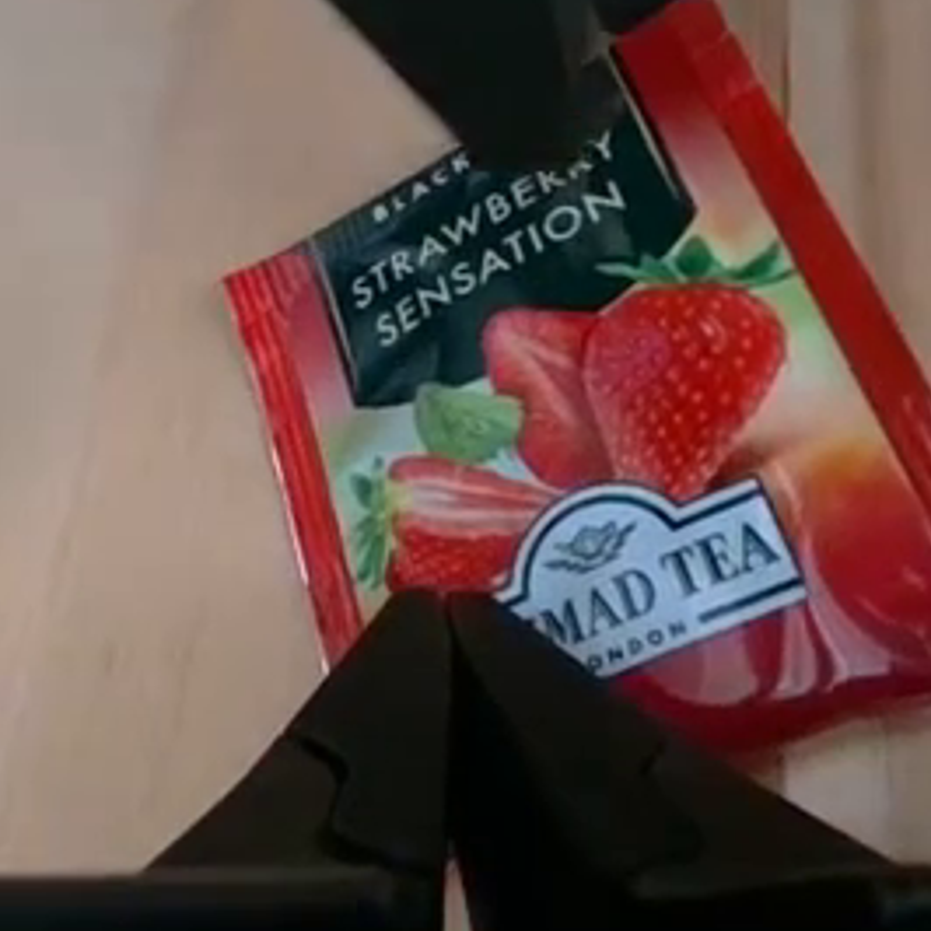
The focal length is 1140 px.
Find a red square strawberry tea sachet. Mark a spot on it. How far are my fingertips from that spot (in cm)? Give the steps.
Where the fingertips would meet: pixel (462, 634), depth ≈ 10.9 cm
Red square strawberry tea sachet: pixel (614, 421), depth ≈ 10.2 cm
Forward = object depth - fingertip depth = 10.2 - 10.9 = -0.7 cm
Right of the fingertips ≈ 1.3 cm
Down from the fingertips ≈ -2.0 cm
Total distance = √(forward² + right² + down²) = √((-0.7)² + 1.3² + (-2.0)²) = 2.5 cm
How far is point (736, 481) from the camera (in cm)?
9.5
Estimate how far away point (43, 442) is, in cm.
13.5
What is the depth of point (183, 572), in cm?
12.1
